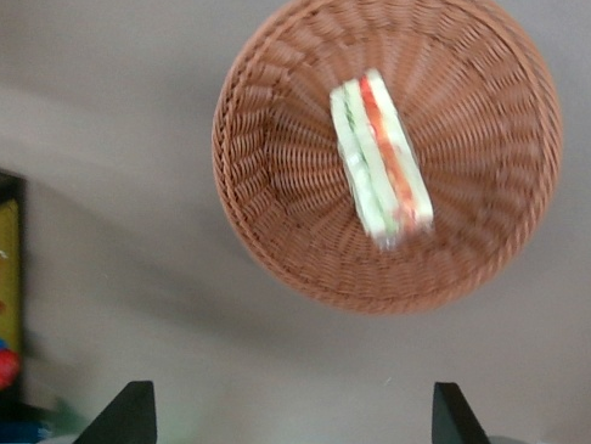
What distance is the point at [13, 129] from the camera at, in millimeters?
502 mm
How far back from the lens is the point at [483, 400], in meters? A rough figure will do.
0.53 m
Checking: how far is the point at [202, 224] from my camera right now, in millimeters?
507 mm
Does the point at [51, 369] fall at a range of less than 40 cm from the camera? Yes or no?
no
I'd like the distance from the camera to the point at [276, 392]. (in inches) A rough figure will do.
23 in
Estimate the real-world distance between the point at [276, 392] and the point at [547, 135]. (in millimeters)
416 mm
